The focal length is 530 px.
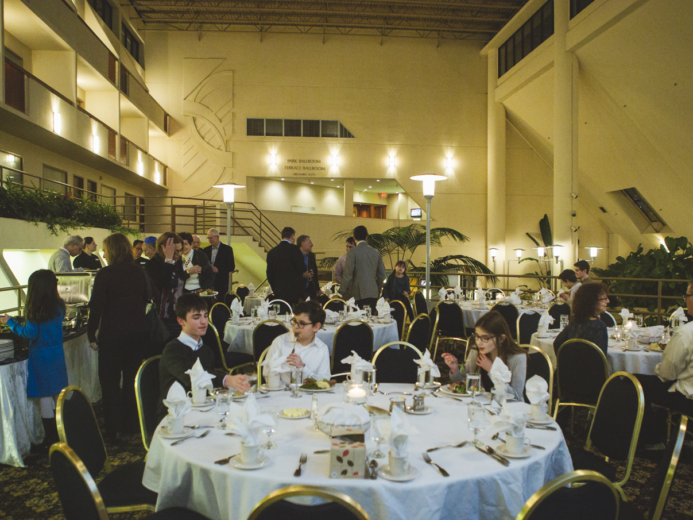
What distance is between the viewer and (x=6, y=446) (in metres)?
3.64

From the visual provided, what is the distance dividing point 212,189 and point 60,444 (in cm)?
1465

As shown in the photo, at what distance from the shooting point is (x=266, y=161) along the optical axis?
16.1 metres

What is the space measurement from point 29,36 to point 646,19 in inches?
441

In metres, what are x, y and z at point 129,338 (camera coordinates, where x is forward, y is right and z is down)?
(4.14, -1.67, 0.61)

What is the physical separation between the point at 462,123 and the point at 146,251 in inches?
482

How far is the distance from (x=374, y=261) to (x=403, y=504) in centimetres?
513

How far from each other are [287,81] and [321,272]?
19.7 feet

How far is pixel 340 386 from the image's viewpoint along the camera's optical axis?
2969 mm

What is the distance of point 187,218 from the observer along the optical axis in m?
16.2

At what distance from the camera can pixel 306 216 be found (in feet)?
51.8

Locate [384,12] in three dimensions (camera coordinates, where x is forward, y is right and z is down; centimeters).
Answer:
(1490, 108, -689)

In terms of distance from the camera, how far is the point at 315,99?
16.2 metres

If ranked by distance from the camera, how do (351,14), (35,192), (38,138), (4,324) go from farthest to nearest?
1. (351,14)
2. (38,138)
3. (35,192)
4. (4,324)

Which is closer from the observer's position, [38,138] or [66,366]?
[66,366]

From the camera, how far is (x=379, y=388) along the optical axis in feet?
9.86

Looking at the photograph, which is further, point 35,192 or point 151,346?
point 35,192

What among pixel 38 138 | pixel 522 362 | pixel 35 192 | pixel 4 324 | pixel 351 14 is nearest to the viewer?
pixel 522 362

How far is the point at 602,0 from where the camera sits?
10.2 meters

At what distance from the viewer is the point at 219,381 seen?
352 centimetres

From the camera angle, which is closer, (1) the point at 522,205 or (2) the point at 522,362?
(2) the point at 522,362

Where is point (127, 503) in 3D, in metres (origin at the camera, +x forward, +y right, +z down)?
(2.26, -0.93, 1.03)

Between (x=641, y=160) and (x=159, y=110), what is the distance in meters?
12.7
